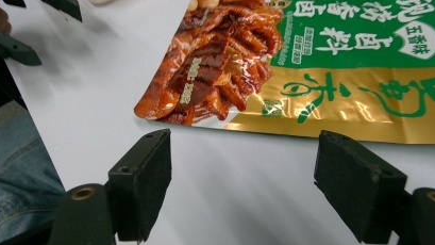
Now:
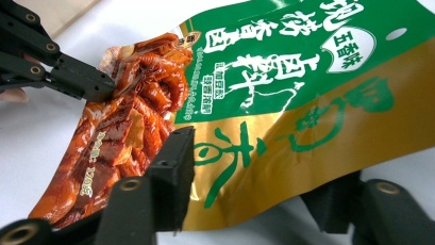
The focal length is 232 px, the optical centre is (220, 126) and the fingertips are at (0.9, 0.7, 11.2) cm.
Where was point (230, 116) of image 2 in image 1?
[316, 67]
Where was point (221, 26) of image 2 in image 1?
[311, 0]
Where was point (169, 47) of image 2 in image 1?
[260, 5]
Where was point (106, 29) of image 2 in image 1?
out of view
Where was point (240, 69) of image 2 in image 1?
[326, 37]
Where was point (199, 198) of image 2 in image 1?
[291, 116]
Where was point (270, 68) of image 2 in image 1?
[350, 40]
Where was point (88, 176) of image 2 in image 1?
[187, 89]
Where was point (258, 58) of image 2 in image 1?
[341, 32]
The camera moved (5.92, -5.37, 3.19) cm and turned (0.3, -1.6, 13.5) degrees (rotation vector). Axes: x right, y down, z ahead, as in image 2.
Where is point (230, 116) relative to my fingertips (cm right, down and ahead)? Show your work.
In image 1: (316, 67)
Lens distortion: small
Without the rotation = (316, 67) rotated by (-0.3, 1.6, -13.5) degrees = (307, 46)
Disparity in x = 307 − 230 = 77 px
Pixels from centre = 307 − 220 = 87 px
Depth = (focal length × move right − pixels from centre × move ahead) / disparity = (232 × 5.92 − 87 × 3.19) / 77 = (1373.44 − 277.53) / 77 = 1095.91 / 77 = 14.2 cm
Right of the camera = (x − centre x) × depth / focal length = (230 − 220) × 14.2 / 232 = 0.6 cm
Down from the camera = (y − centre y) × depth / focal length = (116 − 126) × 14.2 / 232 = -0.6 cm
From the fingertips = (right, down, depth) − fingertips = (0.6, -0.6, 14.2) − (0.9, 0.7, 11.2) = (-0.3, -1.3, 3.0) cm
Would the fingertips close on that exact spot? no
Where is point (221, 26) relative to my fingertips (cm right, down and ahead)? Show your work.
In image 1: (311, 0)
Lens distortion: small
Without the rotation = (311, 0) rotated by (-0.3, 1.6, -13.5) degrees = (286, -18)
Disparity in x = 286 − 221 = 65 px
Pixels from centre = 286 − 220 = 66 px
Depth = (focal length × move right − pixels from centre × move ahead) / disparity = (232 × 5.92 − 66 × 3.19) / 65 = (1373.44 − 210.54) / 65 = 1162.9 / 65 = 17.9 cm
Right of the camera = (x − centre x) × depth / focal length = (221 − 220) × 17.9 / 232 = 0.1 cm
Down from the camera = (y − centre y) × depth / focal length = (26 − 126) × 17.9 / 232 = -7.7 cm
From the fingertips = (right, down, depth) − fingertips = (0.1, -7.7, 17.9) − (0.9, 0.7, 11.2) = (-0.8, -8.4, 6.7) cm
Would the fingertips close on that exact spot? no
